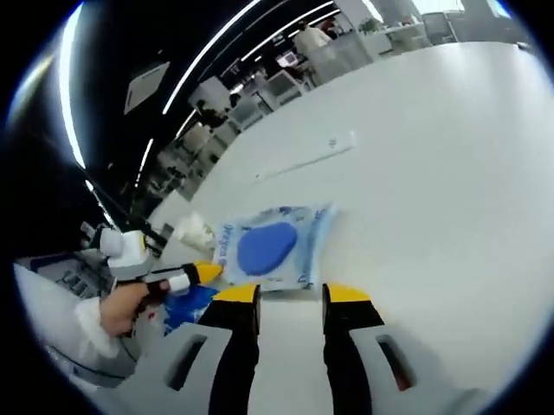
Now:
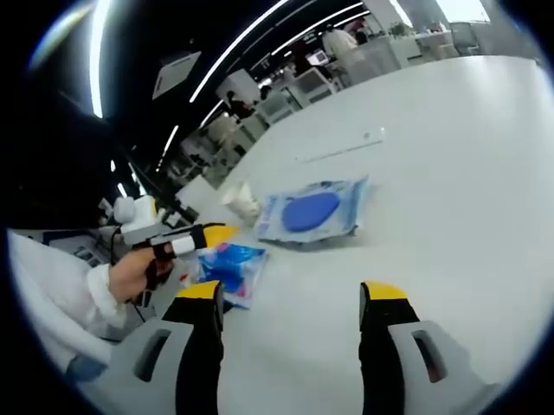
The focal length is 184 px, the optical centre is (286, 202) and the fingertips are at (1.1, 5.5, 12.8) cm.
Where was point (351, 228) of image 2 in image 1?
[306, 283]
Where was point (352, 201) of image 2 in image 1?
[310, 241]
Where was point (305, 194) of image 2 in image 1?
[263, 223]
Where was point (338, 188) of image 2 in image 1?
[297, 218]
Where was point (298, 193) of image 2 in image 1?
[254, 221]
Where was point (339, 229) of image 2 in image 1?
[294, 280]
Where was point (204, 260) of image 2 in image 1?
[166, 303]
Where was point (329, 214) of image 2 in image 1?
[285, 255]
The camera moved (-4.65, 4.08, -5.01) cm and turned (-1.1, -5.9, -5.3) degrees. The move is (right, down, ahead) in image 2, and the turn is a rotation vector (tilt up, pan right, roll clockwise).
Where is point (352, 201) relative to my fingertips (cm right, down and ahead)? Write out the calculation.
In image 1: (310, 241)
Lens distortion: small
Without the rotation = (310, 241) rotated by (1.1, 5.9, 5.3) degrees = (326, 241)
Disparity in y = 241 - 201 = 40 px
Pixels from centre = 241 - 202 = 39 px
Depth = (focal length * move down - pixels from centre * move ahead) / disparity = (184 * 4.08 - 39 * (-5.01)) / 40 = (750.72 - (-195.39)) / 40 = 946.11 / 40 = 23.7 cm
Right of the camera: about 8.8 cm
Down from the camera: about -0.2 cm
From the fingertips = (right, down, depth) - fingertips = (8.8, -0.2, 23.7) - (1.1, 5.5, 12.8) = (7.7, -5.7, 10.9) cm
Would the fingertips close on that exact spot? no
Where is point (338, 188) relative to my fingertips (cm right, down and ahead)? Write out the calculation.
In image 1: (297, 218)
Lens distortion: small
Without the rotation = (297, 218) rotated by (1.1, 5.9, 5.3) degrees = (315, 216)
Disparity in y = 216 - 188 = 28 px
Pixels from centre = 216 - 202 = 14 px
Depth = (focal length * move down - pixels from centre * move ahead) / disparity = (184 * 4.08 - 14 * (-5.01)) / 28 = (750.72 - (-70.14)) / 28 = 820.86 / 28 = 29.3 cm
Right of the camera = (x - centre x) * depth / focal length = (338 - 286) * 29.3 / 184 = 8.3 cm
Down from the camera = (y - centre y) * depth / focal length = (188 - 202) * 29.3 / 184 = -2.2 cm
From the fingertips = (right, down, depth) - fingertips = (8.3, -2.2, 29.3) - (1.1, 5.5, 12.8) = (7.2, -7.7, 16.5) cm
Would the fingertips close on that exact spot? no
